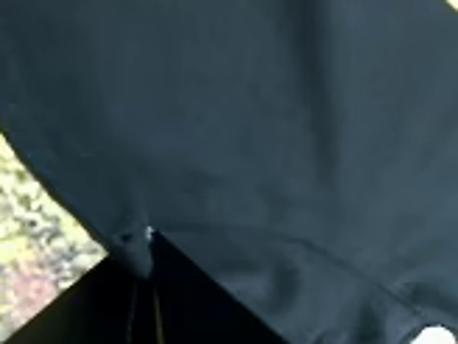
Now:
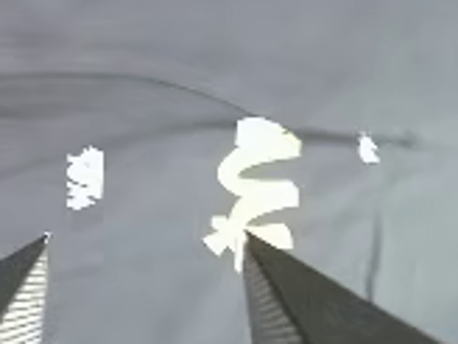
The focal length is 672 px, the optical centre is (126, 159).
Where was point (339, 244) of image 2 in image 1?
out of view
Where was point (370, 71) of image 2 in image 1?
out of view
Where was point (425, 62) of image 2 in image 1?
out of view
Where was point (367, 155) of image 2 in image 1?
out of view
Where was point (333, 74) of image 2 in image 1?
out of view
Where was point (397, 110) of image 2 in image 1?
out of view
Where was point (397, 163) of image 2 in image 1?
out of view
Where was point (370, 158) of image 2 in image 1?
out of view
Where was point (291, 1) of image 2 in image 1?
out of view
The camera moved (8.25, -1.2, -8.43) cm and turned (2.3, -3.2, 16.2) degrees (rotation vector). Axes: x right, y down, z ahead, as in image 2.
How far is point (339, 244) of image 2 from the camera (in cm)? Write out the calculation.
In image 1: out of view, so can't triangulate
Depth ≈ 38.9 cm
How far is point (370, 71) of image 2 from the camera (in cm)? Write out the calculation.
In image 1: out of view, so can't triangulate
Depth ≈ 37.7 cm
